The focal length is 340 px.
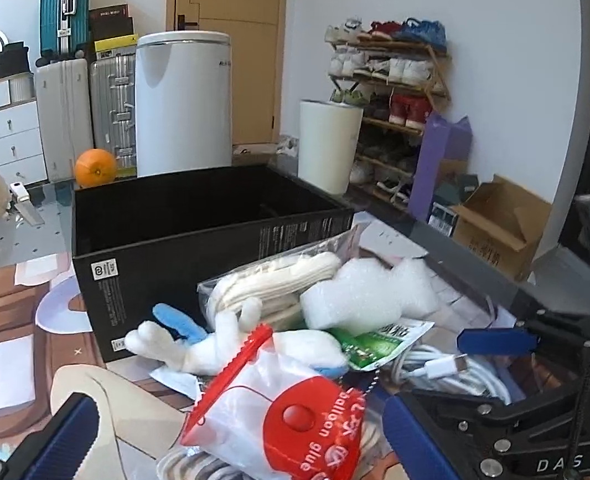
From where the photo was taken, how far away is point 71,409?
0.241 feet

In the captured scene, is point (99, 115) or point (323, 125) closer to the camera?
point (323, 125)

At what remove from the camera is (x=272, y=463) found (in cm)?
9.5

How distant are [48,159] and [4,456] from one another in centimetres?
191.4

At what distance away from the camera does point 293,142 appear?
7.394 ft

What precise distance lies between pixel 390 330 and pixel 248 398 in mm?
108

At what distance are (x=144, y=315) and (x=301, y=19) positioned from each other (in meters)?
2.686

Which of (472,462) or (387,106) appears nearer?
(472,462)

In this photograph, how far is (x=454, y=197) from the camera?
4.457ft

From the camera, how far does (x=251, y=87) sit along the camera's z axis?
2.500 meters

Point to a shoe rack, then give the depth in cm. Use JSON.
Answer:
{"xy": [393, 94], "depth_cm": 157.3}

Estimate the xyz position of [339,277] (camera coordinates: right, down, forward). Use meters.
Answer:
(0.024, 0.020, 0.181)

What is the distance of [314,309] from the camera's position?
0.556 ft

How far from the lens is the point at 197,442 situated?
102 mm

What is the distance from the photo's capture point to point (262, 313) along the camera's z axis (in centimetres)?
18.1

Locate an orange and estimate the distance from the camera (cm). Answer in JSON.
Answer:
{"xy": [96, 167], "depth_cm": 40.0}

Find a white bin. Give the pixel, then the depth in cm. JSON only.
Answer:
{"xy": [327, 144], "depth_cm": 42.4}

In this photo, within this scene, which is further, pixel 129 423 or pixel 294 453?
pixel 129 423

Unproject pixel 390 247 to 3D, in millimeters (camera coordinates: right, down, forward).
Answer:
(102, 6, 355)

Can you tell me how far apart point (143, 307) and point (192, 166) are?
314 millimetres

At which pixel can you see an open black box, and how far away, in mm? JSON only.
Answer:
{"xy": [189, 238], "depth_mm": 168}

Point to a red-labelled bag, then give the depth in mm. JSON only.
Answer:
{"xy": [299, 427], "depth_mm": 107}

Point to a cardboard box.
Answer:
[504,227]
